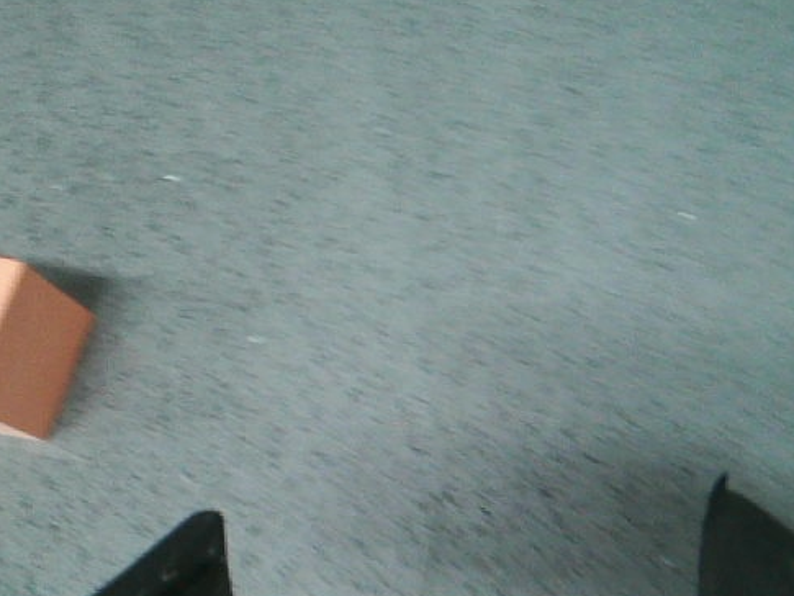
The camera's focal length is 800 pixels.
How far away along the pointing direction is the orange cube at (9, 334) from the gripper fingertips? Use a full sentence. The remaining forward travel before the fingers are even with the orange cube at (9, 334) is 19.0 cm.
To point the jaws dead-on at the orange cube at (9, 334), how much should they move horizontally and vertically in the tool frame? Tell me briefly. You'd move 17.1 cm left and 3.6 cm down.
